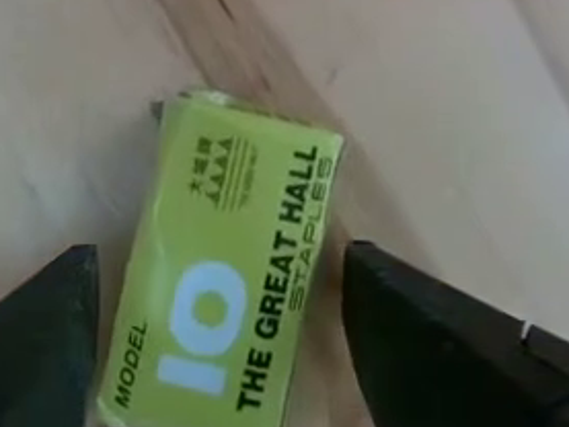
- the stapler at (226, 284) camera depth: 10.5 cm
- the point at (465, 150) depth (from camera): 12.2 cm
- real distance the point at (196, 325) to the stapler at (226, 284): 0.8 cm
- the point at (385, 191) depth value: 12.0 cm
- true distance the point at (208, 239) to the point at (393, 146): 3.8 cm
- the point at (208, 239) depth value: 10.4 cm
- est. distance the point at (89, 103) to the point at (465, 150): 6.6 cm
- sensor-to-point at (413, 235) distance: 12.1 cm
